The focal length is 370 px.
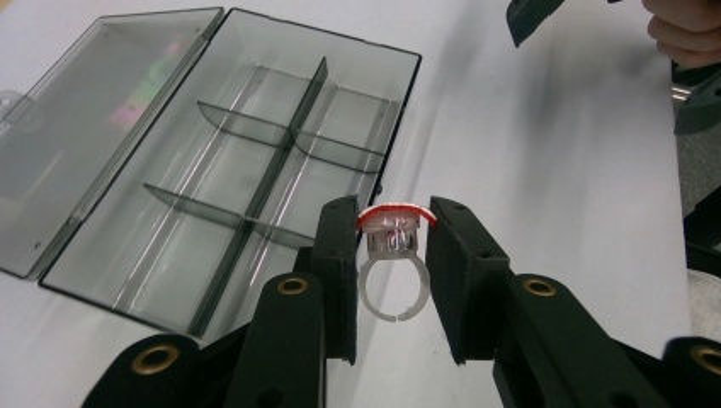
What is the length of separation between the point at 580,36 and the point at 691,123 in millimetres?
181

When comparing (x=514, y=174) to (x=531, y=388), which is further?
(x=514, y=174)

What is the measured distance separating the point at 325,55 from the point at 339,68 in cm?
1.3

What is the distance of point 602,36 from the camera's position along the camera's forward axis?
288mm

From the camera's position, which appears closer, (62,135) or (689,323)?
(689,323)

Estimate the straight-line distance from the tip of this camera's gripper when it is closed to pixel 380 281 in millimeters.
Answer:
98

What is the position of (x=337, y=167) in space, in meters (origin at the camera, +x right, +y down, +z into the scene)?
(-0.015, -0.023, 0.232)

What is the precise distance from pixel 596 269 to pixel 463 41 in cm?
18.6

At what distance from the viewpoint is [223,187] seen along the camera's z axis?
224 mm

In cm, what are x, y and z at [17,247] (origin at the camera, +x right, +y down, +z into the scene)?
(-19.2, 2.4, 20.5)

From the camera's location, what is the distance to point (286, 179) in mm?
226

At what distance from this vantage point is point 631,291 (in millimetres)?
206

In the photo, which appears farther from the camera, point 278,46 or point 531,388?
point 278,46

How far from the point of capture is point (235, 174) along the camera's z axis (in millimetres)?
228

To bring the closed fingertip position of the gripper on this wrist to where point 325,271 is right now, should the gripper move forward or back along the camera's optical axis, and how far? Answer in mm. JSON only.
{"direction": "back", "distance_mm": 40}

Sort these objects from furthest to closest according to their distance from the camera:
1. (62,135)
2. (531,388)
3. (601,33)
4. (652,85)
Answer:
1. (601,33)
2. (652,85)
3. (62,135)
4. (531,388)

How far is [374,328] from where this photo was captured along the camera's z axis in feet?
0.64

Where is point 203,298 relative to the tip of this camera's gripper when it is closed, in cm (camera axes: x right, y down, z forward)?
(-9.3, 4.2, 8.1)

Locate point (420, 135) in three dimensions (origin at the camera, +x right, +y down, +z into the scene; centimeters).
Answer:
(4.0, -4.6, 24.5)

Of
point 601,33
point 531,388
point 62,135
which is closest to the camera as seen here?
point 531,388

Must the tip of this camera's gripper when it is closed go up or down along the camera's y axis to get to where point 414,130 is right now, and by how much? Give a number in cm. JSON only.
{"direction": "up", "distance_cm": 5.7}

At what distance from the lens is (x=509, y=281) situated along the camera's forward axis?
7.2 cm

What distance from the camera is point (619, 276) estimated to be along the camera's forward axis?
210mm

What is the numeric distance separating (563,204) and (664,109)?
0.386 ft

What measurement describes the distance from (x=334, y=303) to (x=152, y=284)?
0.17 meters

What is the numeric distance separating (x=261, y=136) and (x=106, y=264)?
11.2 cm

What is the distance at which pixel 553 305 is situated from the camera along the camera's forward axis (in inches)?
2.54
